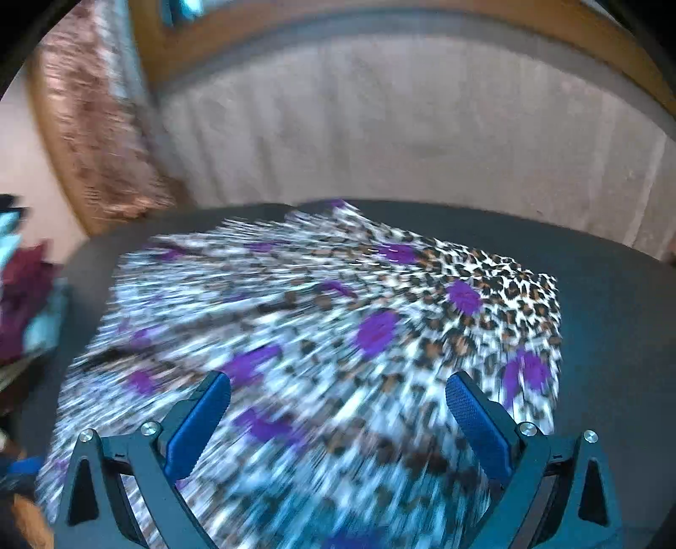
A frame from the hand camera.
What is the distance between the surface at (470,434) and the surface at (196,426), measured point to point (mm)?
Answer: 103 millimetres
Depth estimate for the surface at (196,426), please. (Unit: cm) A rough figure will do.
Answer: 7 centimetres
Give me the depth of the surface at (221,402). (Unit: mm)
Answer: 98 millimetres
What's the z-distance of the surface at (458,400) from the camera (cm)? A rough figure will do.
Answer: 10 centimetres
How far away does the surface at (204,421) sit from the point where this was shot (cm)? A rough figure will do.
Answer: 8 centimetres
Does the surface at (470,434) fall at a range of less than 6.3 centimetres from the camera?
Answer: Nope
